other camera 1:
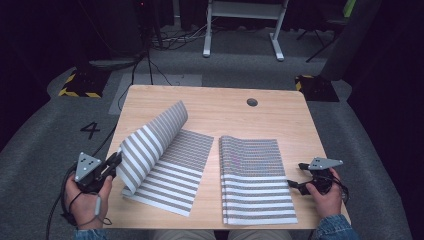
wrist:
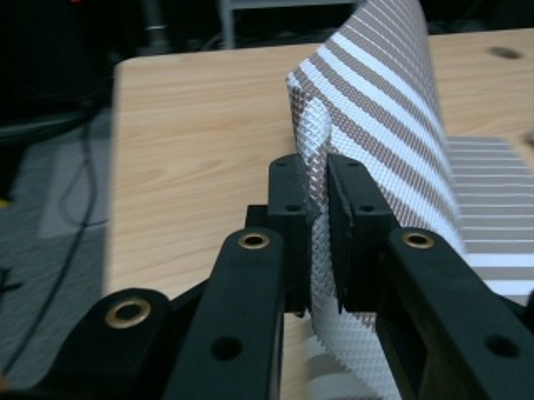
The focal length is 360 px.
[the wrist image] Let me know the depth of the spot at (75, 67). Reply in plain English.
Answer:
The spot at (75, 67) sits about 146.4 centimeters away.
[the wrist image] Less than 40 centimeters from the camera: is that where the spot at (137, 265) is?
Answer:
Yep
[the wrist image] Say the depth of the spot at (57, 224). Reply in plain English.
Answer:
It's about 121.5 centimeters away.
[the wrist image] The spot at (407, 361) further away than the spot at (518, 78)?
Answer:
Nope
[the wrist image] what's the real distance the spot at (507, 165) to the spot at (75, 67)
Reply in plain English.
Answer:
157.1 centimeters or so.
